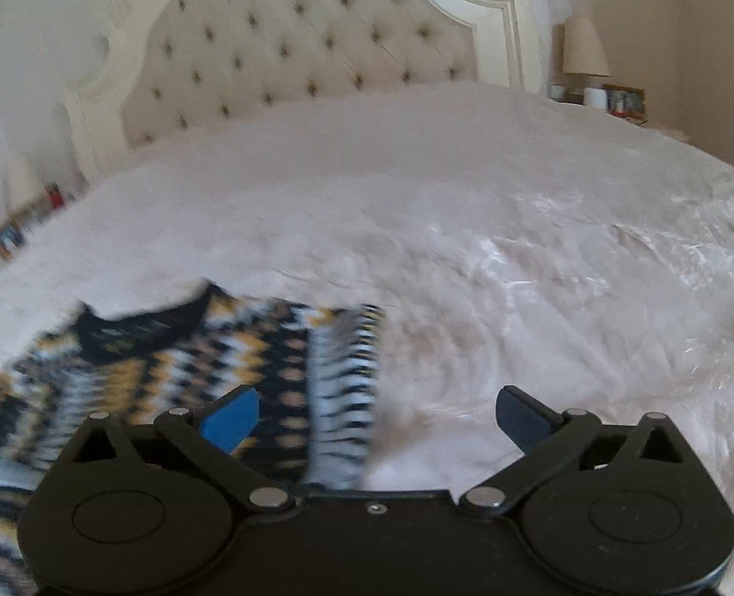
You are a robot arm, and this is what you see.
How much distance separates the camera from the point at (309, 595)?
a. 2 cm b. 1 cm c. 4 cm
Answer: c
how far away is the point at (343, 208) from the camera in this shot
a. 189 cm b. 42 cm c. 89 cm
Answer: b
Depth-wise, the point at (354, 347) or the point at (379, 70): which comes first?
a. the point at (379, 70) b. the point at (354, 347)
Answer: b
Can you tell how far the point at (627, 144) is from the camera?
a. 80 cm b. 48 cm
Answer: b
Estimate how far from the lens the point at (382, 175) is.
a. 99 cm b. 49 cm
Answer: b
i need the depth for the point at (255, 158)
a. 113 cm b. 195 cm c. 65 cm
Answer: c
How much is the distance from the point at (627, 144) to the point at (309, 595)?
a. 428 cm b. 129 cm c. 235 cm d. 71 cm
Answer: d
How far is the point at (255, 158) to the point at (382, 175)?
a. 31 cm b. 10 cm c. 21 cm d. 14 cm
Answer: a
